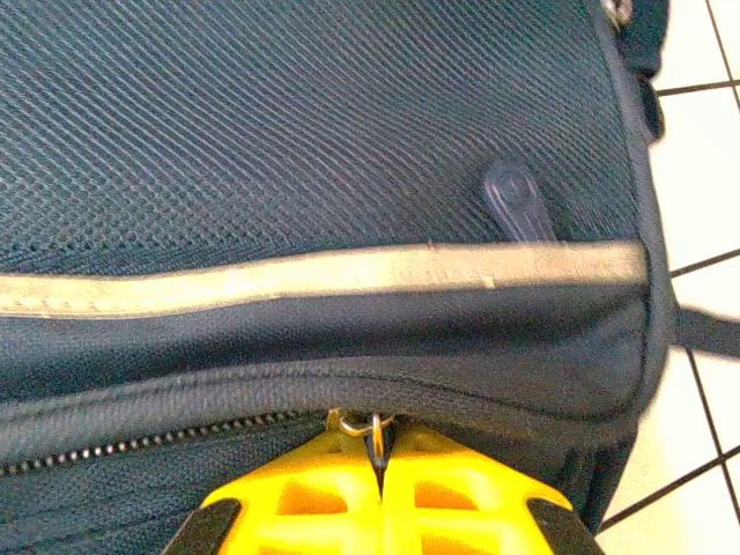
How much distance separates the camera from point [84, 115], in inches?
Around 3.6 in.

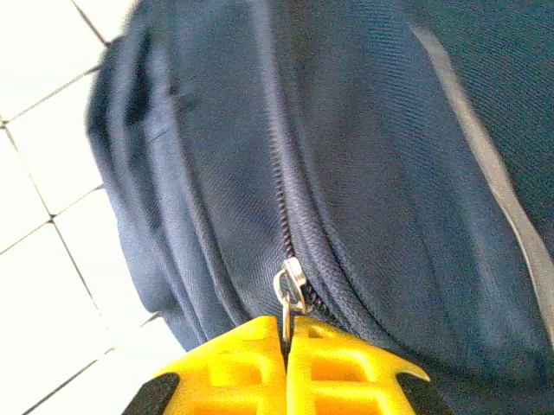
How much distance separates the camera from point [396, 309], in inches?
Around 3.5 in.

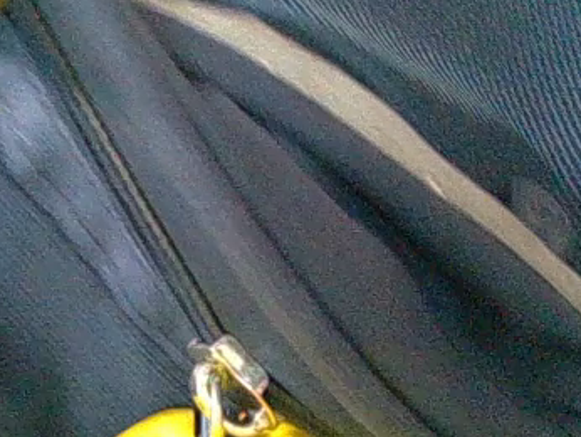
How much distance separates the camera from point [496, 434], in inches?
Around 3.4 in.

